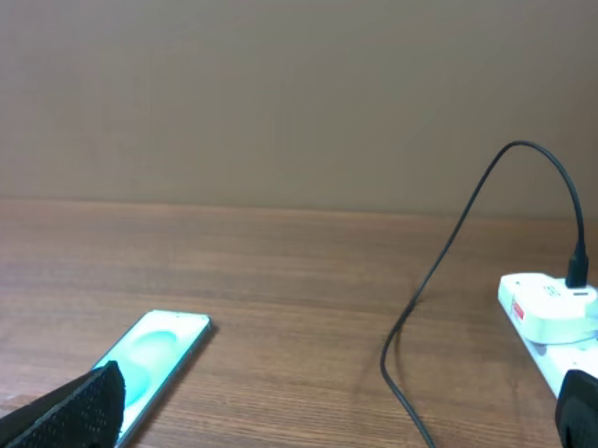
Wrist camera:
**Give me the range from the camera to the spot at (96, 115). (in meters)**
About 0.690 m.

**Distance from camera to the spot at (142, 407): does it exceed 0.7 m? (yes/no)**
No

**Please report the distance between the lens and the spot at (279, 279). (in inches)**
That's 19.5 in.

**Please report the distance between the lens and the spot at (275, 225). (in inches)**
That's 24.4 in.

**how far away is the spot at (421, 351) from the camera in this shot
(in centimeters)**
Roughly 37.2 cm.

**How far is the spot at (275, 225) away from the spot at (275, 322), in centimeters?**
It's about 21.5 cm.

